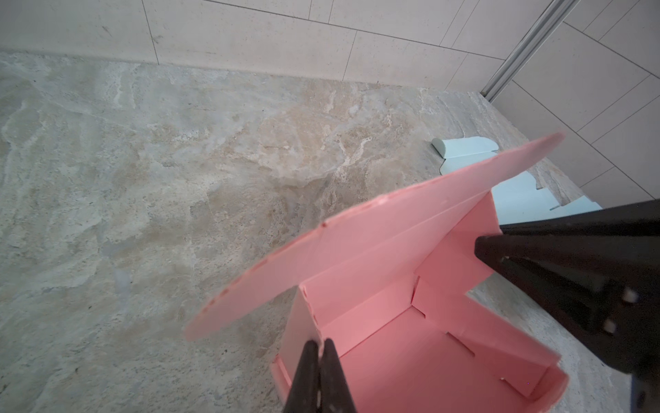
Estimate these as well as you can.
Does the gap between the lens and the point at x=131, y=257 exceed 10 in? Nope.
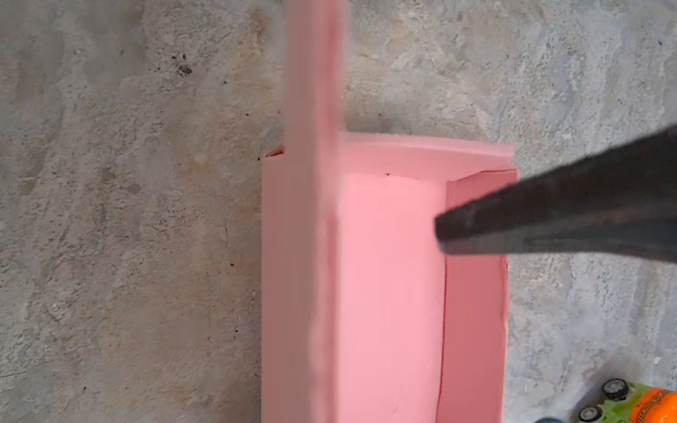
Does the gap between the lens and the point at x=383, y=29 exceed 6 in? Yep.
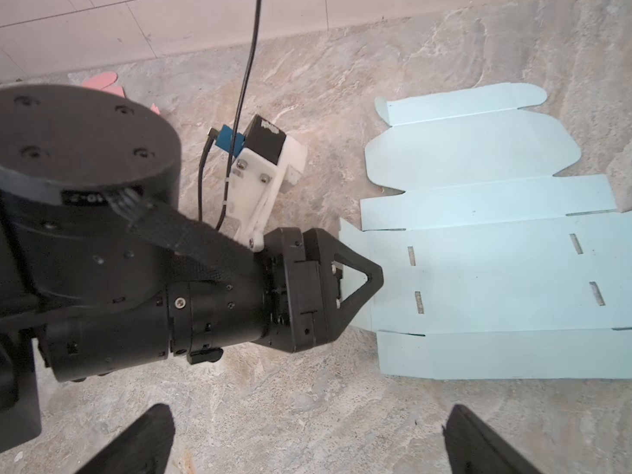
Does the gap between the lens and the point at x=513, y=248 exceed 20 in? Nope.
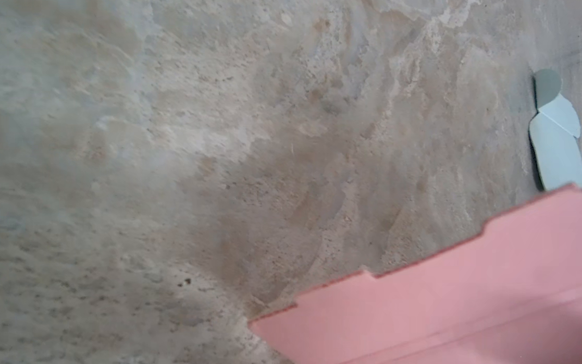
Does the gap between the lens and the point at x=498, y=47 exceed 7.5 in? Yep.
